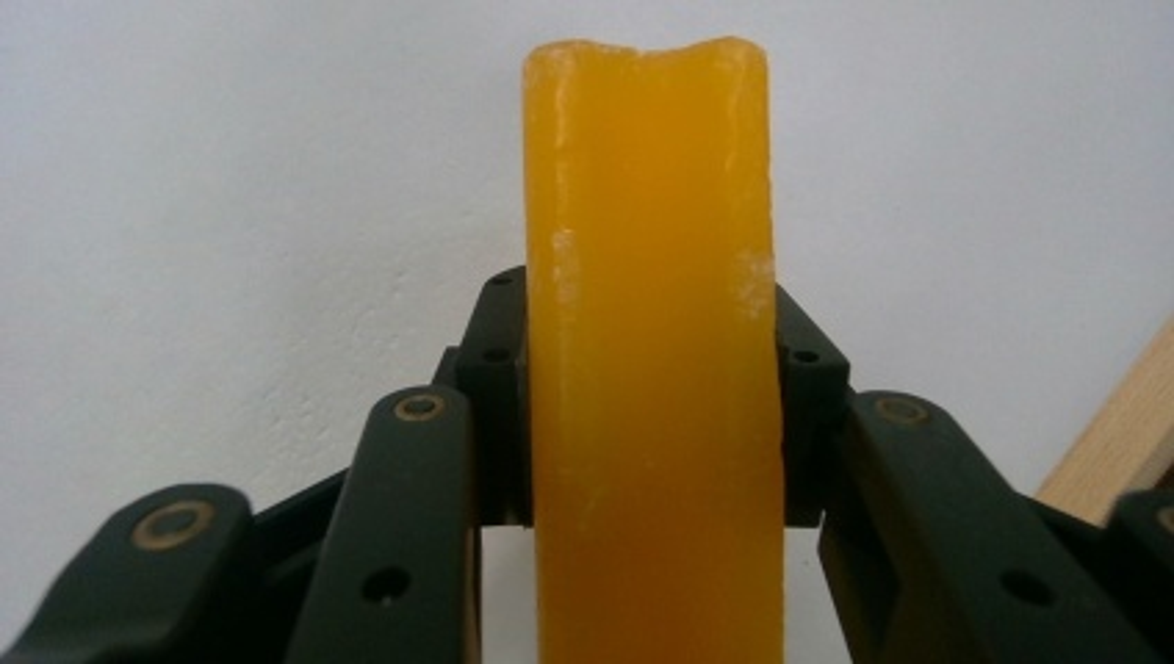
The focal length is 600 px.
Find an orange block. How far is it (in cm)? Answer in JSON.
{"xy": [652, 363], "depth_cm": 7.8}
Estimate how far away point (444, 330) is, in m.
0.159
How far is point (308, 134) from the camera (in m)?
0.162
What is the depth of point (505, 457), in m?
0.083
